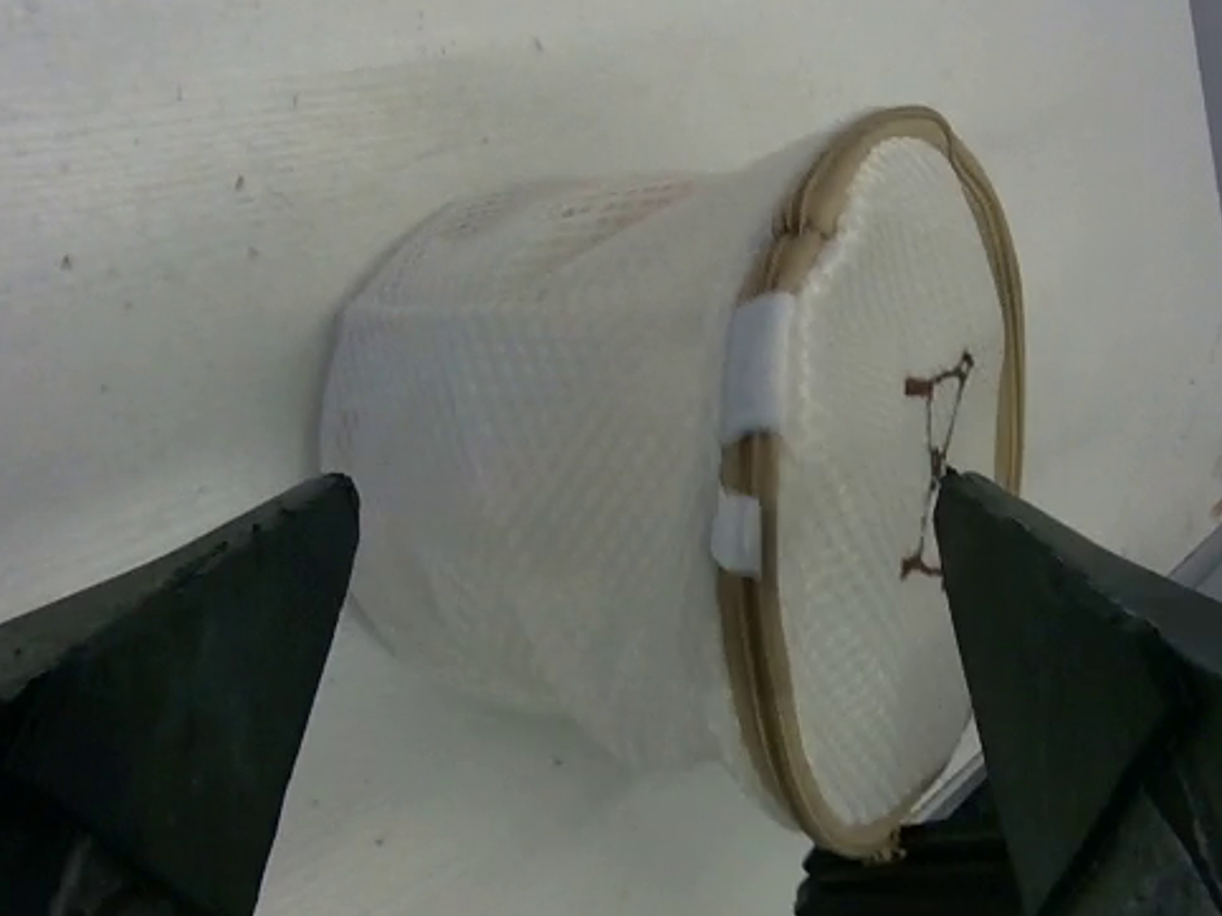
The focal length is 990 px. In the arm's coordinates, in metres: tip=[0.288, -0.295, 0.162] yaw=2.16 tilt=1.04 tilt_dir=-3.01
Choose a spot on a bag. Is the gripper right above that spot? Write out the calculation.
Bag: pixel (626, 469)
Spot straight below the gripper: (421, 443)
Offset right in the image ≈ 0.015 m
Offset up in the image ≈ -0.001 m
Image right, in the arm's axes = (cos(yaw), sin(yaw)) = (cos(2.16), sin(2.16)) = (-0.556, 0.831)
Image up, in the arm's axes = (-sin(yaw), cos(yaw)) = (-0.831, -0.556)
Move = offset right * image right + offset up * image up = 0.015 * (-0.556, 0.831) + (-0.001) * (-0.831, -0.556) = (-0.008, 0.013) m
New position = tip + move = (0.288, -0.295) + (-0.008, 0.013) = (0.280, -0.282) m
Length of the move = sqrt((-0.008)^2 + 0.013^2) = 0.015 m
Lined up (within 0.02 m)? 0.015 < 0.02, so yes
